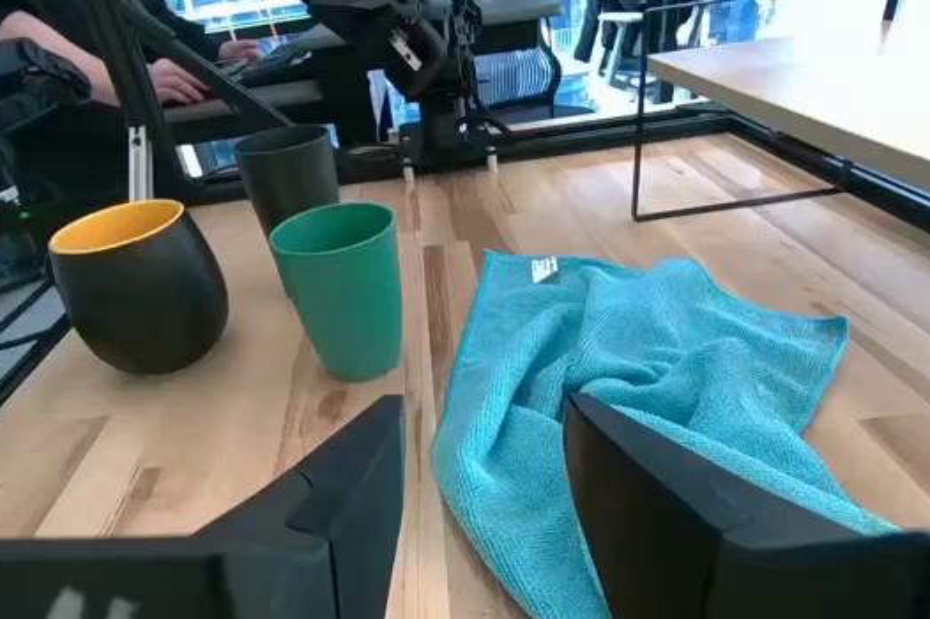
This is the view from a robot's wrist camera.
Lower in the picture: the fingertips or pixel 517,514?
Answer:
pixel 517,514
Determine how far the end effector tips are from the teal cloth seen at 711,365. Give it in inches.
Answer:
9.1
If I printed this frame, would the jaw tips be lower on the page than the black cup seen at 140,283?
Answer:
yes
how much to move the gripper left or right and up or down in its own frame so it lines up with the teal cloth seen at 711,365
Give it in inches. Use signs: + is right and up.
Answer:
(5.2, -2.8)
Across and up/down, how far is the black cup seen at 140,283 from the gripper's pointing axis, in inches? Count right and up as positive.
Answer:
(-8.0, -2.0)
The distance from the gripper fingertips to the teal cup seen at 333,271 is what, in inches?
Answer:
9.4
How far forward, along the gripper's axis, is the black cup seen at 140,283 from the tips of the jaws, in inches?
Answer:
10.3
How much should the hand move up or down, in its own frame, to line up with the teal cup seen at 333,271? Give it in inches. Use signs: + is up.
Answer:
-1.3
